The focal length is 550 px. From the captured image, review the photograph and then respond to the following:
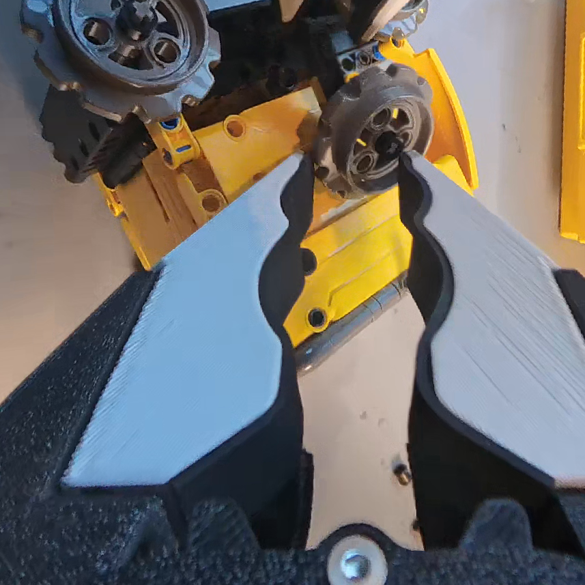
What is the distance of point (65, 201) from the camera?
0.690 ft

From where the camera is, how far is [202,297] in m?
0.092

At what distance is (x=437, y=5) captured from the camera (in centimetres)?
29.3

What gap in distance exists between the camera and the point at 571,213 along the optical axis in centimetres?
34.2

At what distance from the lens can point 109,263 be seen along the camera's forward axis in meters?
0.219

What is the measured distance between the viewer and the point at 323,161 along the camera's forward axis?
0.464ft
